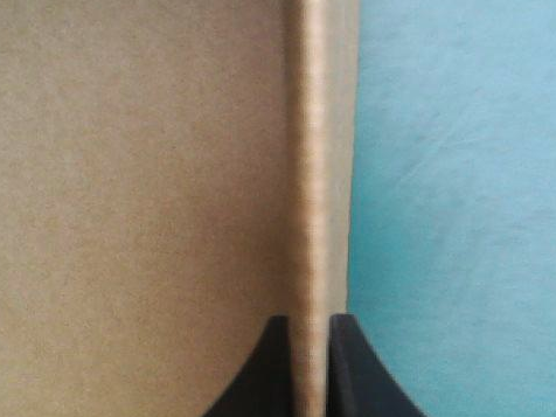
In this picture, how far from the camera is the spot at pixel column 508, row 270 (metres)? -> 0.208 m
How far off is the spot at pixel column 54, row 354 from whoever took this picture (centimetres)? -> 21.5 cm
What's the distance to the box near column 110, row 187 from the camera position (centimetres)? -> 20.2 cm
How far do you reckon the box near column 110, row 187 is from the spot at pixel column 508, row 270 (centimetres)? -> 14.5 cm
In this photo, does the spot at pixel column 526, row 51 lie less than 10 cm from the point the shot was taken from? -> no
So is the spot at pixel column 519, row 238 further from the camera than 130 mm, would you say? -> yes
